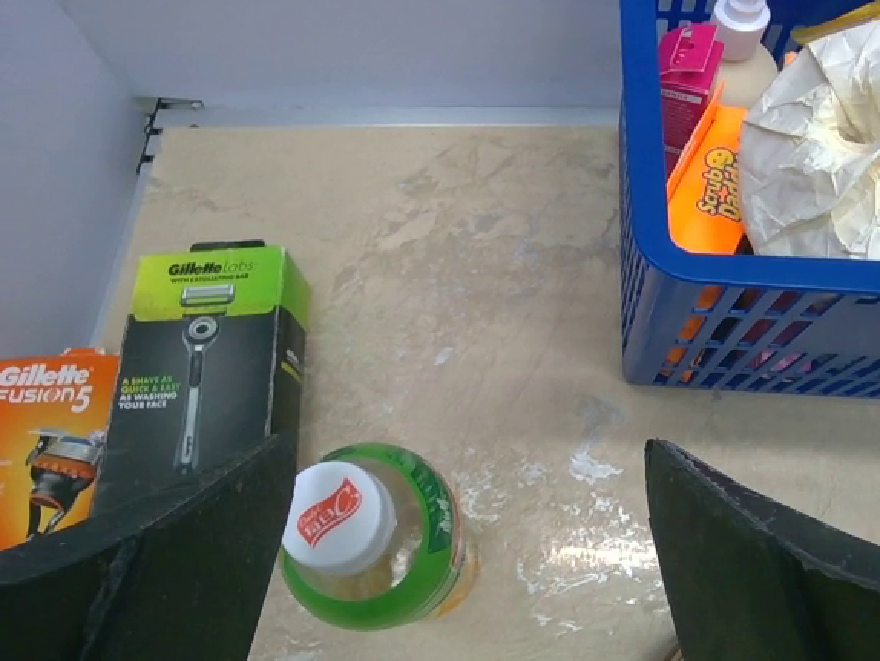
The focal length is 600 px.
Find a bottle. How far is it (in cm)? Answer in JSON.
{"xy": [379, 552], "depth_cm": 16.8}
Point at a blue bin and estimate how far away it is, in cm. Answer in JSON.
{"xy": [710, 322], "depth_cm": 28.0}
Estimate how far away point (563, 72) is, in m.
0.490
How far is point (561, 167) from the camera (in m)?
0.476
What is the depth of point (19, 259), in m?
0.407
